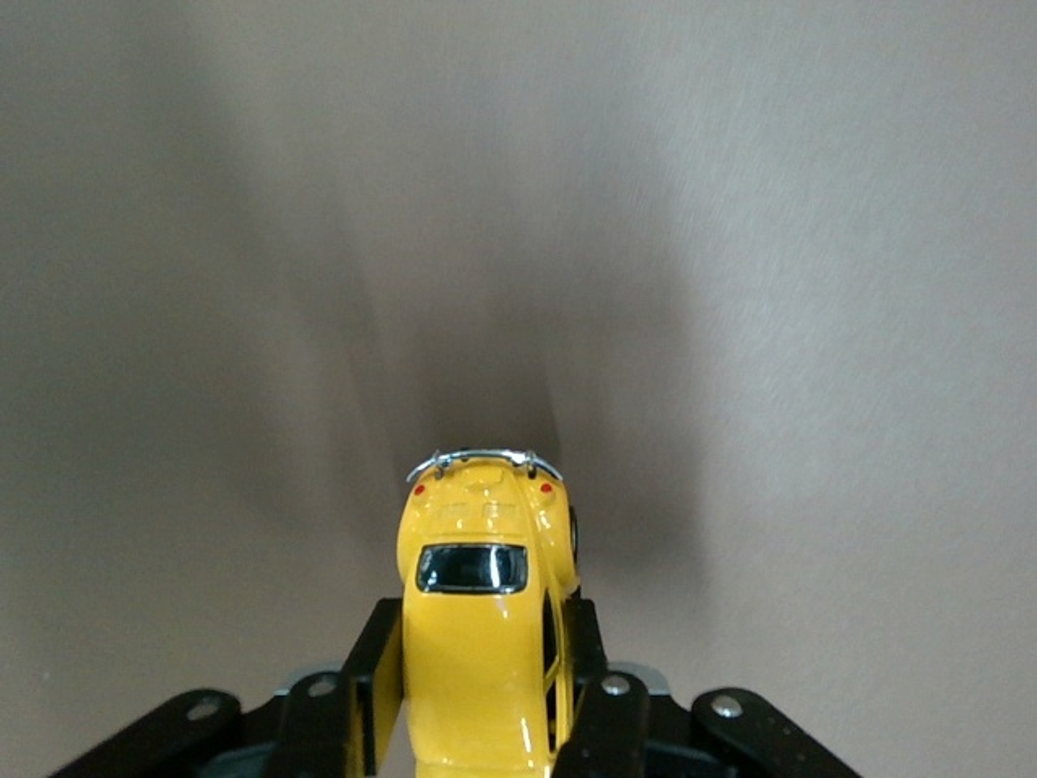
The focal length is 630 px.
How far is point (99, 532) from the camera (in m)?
0.211
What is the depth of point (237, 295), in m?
0.187
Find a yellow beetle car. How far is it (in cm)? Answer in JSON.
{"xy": [488, 527], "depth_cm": 14.5}
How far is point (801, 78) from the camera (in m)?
0.153
